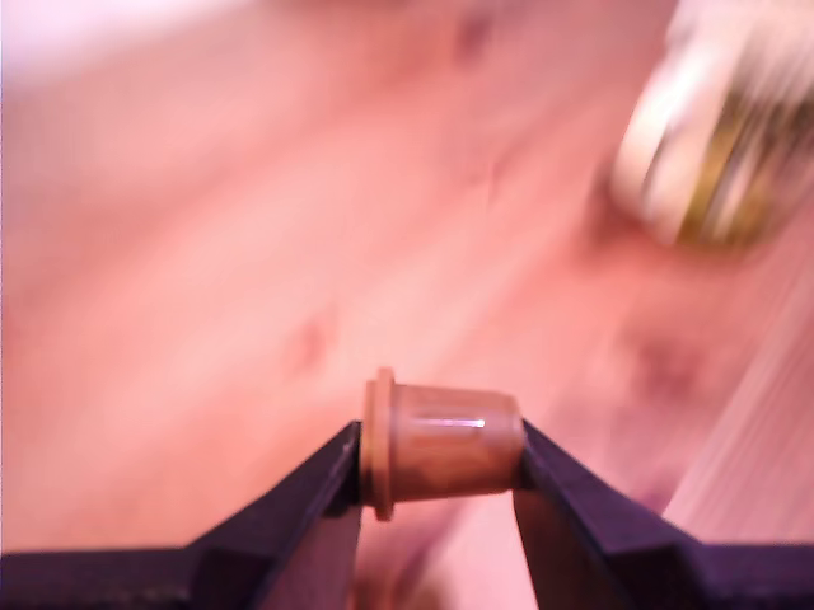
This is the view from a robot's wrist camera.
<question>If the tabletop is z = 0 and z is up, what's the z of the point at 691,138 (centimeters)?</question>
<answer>It's 5.0 cm up.</answer>
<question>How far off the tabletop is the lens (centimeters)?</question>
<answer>It's 18.4 cm up.</answer>
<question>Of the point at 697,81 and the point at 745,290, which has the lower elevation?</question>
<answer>It's the point at 745,290.</answer>
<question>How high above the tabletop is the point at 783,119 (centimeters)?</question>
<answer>Its height is 6.6 cm.</answer>
